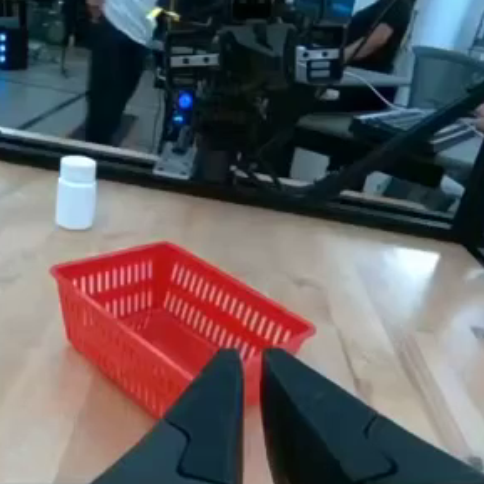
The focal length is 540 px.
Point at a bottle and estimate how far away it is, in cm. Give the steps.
Position in the image: (76, 200)
Edge pixels: (76, 156), (76, 228)
Span in pixels = 228 - 156 = 72 px
Actual span ≈ 7.4 cm
Depth = focal length × actual span / span in pixels = 540 × 7.4 / 72 = 55.5 cm
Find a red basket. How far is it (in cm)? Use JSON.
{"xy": [156, 308], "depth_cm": 44.7}
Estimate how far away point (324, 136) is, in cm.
103.4
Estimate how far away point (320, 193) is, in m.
0.73
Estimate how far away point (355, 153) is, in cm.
99.3
